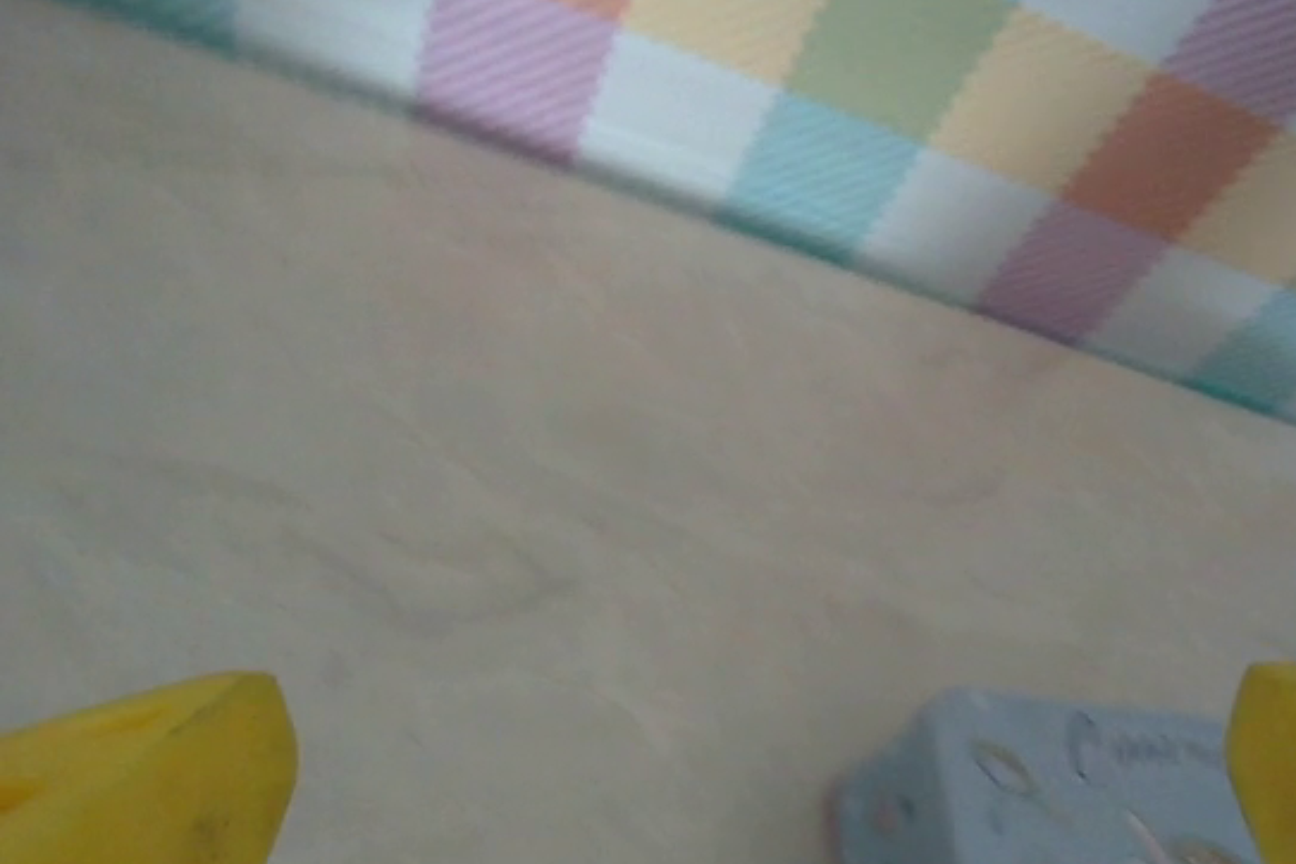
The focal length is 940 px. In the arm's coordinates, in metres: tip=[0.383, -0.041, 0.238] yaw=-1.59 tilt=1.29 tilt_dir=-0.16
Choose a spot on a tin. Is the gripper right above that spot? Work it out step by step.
Tin: pixel (1053, 841)
Where the gripper would land: below the picture
Offset right in the picture ≈ 0.159 m
Offset up in the picture ≈ 0.054 m
Picture right, in the arm's axes = (cos(yaw), sin(yaw)) = (cos(-1.59), sin(-1.59)) = (-0.019, -1.000)
Picture up, in the arm's axes = (-sin(yaw), cos(yaw)) = (1.000, -0.019)
Move = offset right × picture right + offset up × picture up = 0.159 × (-0.019, -1.000) + 0.054 × (1.000, -0.019) = (0.051, -0.160) m
New position = tip + move = (0.383, -0.041) + (0.051, -0.160) = (0.434, -0.201) m
Length of the move = √(0.051² + (-0.160)²) = 0.168 m
Lined up (within 0.02 m)? 0.168 ≥ 0.02, so no
